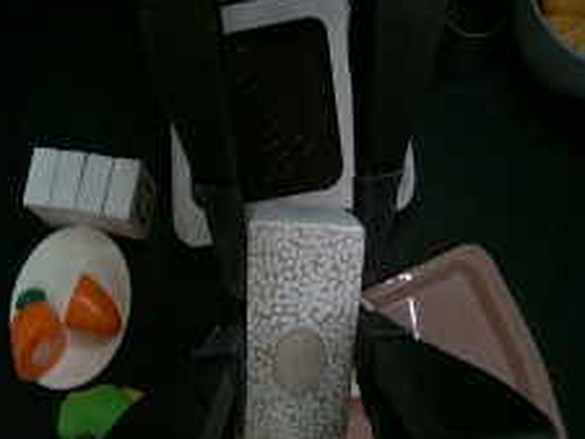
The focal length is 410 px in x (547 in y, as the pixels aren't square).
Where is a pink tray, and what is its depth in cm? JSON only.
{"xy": [479, 336], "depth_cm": 32.0}
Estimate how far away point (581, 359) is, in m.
0.312
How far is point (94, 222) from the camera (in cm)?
35.0
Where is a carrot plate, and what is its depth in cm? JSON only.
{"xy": [71, 300], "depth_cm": 32.6}
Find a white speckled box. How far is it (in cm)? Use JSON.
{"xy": [302, 336], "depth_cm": 12.7}
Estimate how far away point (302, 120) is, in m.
0.353
